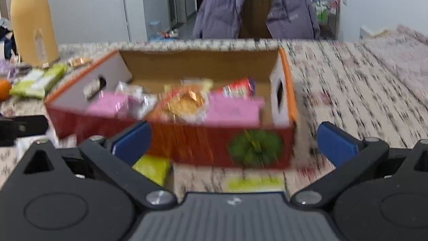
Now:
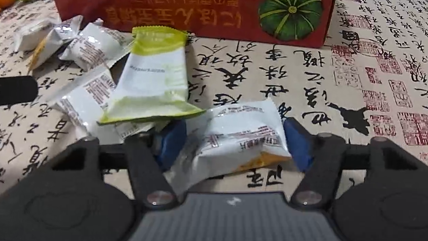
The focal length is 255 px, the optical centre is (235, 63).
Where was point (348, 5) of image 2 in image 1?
[320, 113]
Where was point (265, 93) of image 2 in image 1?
hidden
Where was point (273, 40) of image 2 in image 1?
[242, 166]
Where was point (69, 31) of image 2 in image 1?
hidden
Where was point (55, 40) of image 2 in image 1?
hidden
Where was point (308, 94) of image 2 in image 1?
hidden
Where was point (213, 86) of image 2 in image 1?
hidden
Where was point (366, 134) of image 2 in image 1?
out of view
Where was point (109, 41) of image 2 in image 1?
hidden
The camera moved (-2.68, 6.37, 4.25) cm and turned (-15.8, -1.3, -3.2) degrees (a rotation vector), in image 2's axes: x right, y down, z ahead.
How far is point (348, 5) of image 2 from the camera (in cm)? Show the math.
Match in image 1: (320, 113)
Lens distortion: too large to triangulate
Estimated depth ≈ 34.0 cm
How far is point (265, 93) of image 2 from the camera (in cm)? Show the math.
Match in image 1: hidden, so can't triangulate
Estimated depth ≈ 20.1 cm
